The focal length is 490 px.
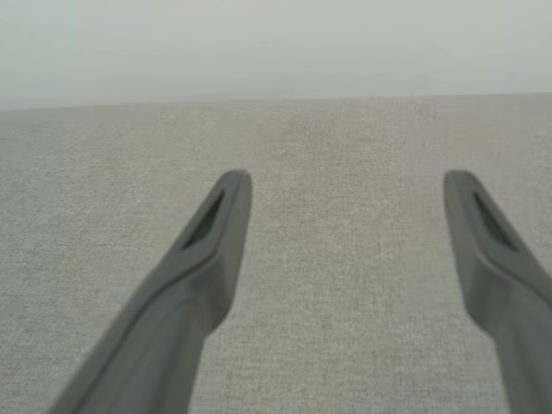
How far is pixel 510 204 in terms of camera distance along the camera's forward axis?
0.320 meters

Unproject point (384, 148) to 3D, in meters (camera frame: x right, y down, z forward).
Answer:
(0.091, -0.049, 0.395)

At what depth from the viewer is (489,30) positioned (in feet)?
1.947

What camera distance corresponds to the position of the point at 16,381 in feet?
0.903

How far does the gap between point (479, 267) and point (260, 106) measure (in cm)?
44.5

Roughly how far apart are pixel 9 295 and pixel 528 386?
323mm

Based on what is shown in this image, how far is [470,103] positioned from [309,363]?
1.055 feet

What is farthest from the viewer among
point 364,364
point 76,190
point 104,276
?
point 76,190

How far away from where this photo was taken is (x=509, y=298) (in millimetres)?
73

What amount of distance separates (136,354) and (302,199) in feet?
0.938

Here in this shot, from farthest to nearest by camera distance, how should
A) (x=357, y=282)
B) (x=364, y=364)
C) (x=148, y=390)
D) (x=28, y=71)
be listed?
(x=28, y=71) > (x=357, y=282) > (x=364, y=364) > (x=148, y=390)

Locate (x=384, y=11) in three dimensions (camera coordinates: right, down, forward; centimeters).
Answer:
(14.2, -25.8, 60.4)

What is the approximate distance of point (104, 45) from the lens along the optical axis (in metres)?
0.703

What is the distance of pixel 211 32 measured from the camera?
661mm

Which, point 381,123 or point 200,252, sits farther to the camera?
point 381,123

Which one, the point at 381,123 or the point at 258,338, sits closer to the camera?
the point at 258,338

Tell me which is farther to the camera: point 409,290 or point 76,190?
point 76,190

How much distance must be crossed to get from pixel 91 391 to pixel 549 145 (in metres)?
0.400

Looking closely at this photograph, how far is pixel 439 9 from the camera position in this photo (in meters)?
0.590

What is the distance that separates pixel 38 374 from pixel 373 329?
0.580 feet

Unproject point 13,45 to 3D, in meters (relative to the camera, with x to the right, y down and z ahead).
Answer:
(-0.380, -0.236, 0.730)

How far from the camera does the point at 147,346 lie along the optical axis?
7.2 centimetres

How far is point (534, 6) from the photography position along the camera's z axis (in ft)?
1.856
